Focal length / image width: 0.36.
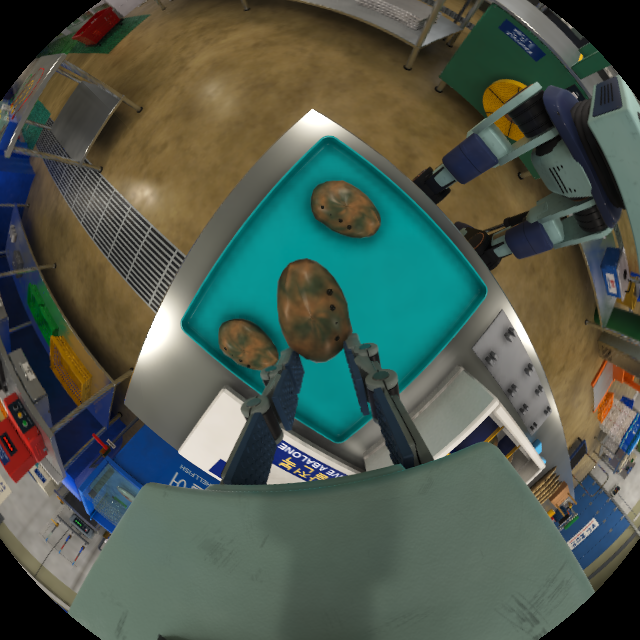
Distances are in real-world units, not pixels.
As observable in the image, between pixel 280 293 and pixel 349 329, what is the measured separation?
2.23 inches

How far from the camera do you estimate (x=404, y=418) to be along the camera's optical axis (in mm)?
83

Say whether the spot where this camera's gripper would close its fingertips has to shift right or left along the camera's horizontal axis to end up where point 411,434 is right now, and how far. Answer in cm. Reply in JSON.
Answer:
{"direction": "right", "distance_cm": 2.9}

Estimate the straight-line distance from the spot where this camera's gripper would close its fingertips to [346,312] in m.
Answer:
0.042

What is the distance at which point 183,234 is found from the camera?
1014mm

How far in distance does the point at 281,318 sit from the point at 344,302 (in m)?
0.046

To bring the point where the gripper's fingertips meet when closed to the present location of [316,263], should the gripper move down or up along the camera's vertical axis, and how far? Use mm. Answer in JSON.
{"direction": "up", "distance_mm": 73}

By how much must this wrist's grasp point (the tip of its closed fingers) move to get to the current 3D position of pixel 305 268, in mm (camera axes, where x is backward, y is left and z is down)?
(10, 11, -69)

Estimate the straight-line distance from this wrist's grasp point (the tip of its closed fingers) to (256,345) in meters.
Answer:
0.110

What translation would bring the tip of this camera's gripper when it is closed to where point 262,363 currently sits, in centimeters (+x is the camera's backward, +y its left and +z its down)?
(-8.9, 6.7, 1.6)

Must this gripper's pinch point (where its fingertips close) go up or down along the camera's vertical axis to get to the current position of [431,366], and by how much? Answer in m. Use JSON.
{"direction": "down", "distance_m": 0.029}

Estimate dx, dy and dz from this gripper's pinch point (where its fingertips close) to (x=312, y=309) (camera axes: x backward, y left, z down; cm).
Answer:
(1.0, 0.7, -4.0)

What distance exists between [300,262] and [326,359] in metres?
0.074

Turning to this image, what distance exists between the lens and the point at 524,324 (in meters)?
1.105

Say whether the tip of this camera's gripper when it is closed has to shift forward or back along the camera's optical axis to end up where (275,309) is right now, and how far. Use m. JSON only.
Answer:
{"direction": "forward", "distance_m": 0.097}

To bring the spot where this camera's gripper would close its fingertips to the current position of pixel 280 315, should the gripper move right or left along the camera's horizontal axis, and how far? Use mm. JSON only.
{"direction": "left", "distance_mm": 30}

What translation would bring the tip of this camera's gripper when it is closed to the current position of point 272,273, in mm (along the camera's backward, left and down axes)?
(-87, 55, -85)

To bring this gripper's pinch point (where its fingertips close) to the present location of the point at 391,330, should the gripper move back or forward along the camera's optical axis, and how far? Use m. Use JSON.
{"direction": "forward", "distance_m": 0.101}

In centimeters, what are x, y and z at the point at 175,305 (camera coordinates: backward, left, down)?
(-26.9, 19.2, -1.9)

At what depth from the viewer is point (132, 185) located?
36.37 inches
